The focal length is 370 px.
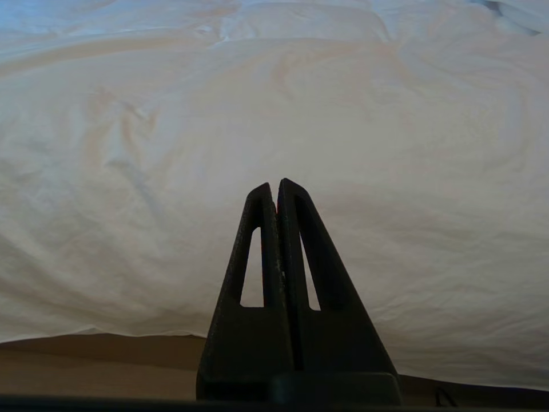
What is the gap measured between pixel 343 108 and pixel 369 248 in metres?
0.17

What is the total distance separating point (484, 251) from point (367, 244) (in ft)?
0.34

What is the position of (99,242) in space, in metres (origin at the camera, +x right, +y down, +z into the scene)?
(-0.180, 0.038, 0.370)

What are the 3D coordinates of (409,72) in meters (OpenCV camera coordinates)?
(0.170, -0.169, 0.493)

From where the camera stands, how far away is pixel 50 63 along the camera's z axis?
1.689 feet

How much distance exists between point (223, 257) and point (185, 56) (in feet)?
1.19

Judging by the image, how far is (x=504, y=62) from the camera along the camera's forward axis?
1.584 ft

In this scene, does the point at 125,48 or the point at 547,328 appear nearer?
the point at 547,328

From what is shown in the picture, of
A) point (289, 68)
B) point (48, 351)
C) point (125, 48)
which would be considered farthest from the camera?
point (48, 351)

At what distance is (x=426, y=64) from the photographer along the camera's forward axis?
52.0cm

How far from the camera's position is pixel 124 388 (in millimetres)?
753

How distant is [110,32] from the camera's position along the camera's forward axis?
653 millimetres

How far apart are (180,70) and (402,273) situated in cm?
39.2

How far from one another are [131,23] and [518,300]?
751 millimetres

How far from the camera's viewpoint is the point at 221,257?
1.162 feet

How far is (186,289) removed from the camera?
1.198ft

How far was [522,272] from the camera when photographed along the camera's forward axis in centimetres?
35.1

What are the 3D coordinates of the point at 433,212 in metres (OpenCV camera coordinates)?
(0.145, 0.006, 0.356)

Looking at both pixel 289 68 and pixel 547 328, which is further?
pixel 289 68

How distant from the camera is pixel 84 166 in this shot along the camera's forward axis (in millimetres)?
382

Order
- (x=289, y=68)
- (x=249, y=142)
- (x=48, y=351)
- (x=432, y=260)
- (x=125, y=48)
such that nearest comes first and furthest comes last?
(x=432, y=260) < (x=249, y=142) < (x=289, y=68) < (x=125, y=48) < (x=48, y=351)

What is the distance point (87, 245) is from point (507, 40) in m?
0.65

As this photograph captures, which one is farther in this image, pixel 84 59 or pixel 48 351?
pixel 48 351
